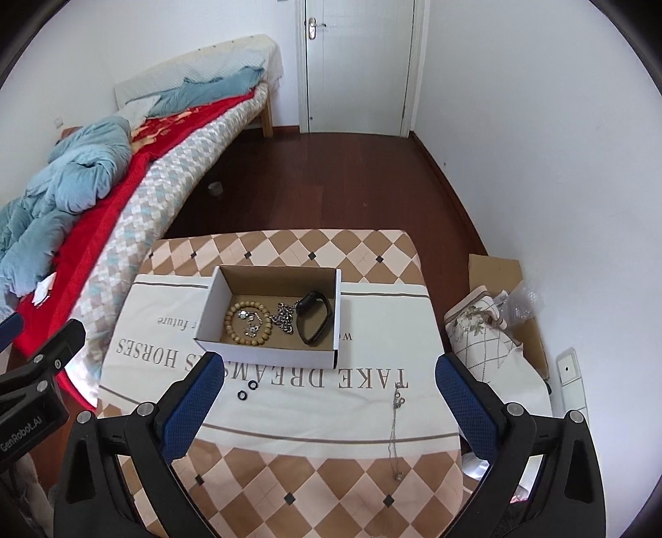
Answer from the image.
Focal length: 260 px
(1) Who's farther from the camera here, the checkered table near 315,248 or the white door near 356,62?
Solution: white door
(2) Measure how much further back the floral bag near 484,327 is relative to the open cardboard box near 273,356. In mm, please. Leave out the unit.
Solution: 324
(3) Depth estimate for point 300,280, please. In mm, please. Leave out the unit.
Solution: 370
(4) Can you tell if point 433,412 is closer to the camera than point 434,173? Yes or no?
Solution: Yes.
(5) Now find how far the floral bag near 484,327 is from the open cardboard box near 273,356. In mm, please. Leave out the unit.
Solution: 606
